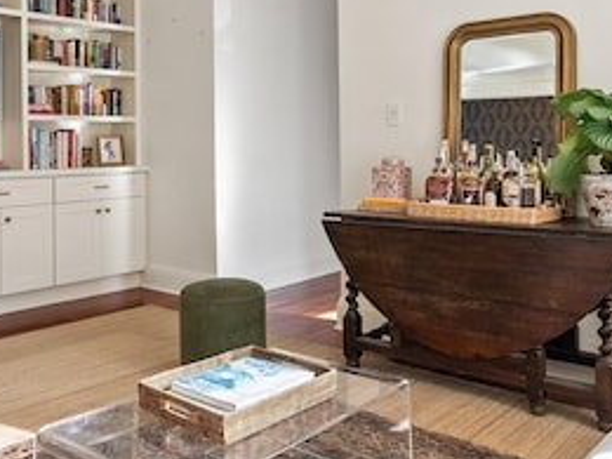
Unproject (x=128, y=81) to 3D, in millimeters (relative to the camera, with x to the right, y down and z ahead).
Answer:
(-1256, -1055, 4882)

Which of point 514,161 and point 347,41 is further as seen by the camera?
point 347,41

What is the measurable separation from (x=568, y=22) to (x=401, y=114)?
885 mm

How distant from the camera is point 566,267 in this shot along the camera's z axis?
2544 millimetres

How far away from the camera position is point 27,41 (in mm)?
4200

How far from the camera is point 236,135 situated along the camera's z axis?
4.66m

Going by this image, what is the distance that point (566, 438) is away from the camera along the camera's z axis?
100 inches

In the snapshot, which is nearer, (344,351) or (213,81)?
(344,351)

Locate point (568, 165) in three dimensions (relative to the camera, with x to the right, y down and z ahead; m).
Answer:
(1.00, -0.26, 2.79)

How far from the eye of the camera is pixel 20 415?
8.81 ft

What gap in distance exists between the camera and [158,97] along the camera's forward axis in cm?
480

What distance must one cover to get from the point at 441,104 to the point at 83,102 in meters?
2.43

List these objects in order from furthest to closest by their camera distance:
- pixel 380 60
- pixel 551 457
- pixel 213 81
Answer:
pixel 213 81
pixel 380 60
pixel 551 457

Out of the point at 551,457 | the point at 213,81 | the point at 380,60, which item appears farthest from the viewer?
the point at 213,81

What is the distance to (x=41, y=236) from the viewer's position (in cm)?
427

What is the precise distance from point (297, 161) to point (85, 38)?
1732 mm

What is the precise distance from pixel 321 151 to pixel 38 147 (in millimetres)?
2085

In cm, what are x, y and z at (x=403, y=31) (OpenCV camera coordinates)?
(48, -99, 349)

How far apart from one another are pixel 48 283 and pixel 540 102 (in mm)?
2988

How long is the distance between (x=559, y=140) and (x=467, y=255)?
759 mm

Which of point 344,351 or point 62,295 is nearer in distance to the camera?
point 344,351

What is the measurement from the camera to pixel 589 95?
104 inches

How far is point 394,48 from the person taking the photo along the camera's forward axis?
11.6 ft
